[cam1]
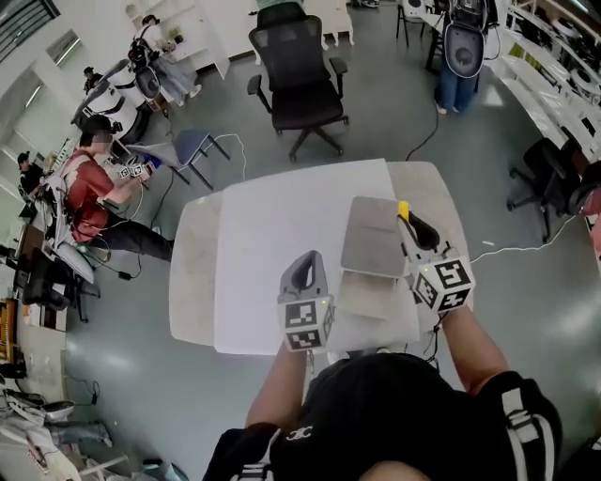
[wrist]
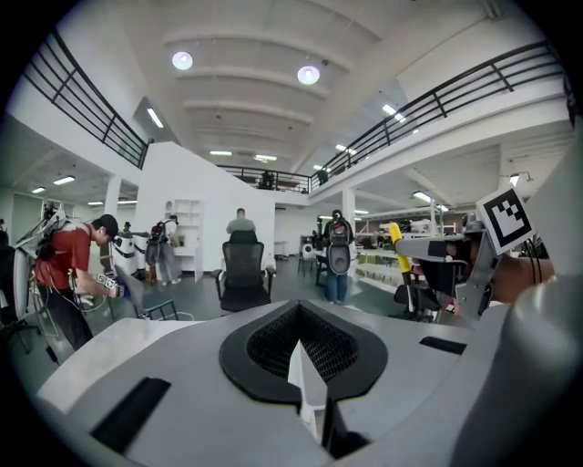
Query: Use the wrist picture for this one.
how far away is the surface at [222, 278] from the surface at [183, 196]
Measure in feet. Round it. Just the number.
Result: 7
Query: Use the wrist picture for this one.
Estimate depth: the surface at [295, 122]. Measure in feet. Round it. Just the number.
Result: 17
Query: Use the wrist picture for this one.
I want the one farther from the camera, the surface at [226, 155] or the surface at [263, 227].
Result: surface at [226, 155]
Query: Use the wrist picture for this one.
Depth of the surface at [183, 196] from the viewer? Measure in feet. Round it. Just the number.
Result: 9
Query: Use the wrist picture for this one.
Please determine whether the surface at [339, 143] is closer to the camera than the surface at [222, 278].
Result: No.
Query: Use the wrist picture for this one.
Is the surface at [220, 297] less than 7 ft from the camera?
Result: Yes.
